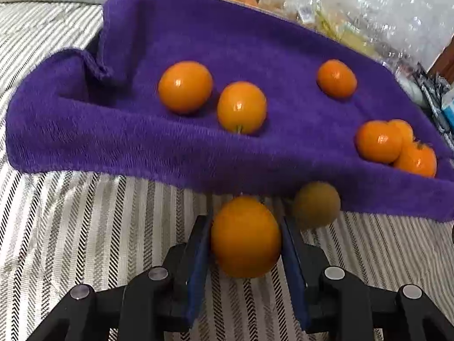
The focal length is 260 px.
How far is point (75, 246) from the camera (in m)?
0.097
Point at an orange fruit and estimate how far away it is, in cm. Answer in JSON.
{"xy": [246, 235], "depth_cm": 10.1}
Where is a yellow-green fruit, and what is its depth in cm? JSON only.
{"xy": [316, 204], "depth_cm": 13.7}
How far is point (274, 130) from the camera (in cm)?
18.9
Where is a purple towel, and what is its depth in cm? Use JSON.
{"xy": [173, 142], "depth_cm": 11.6}
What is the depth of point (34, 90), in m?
0.094
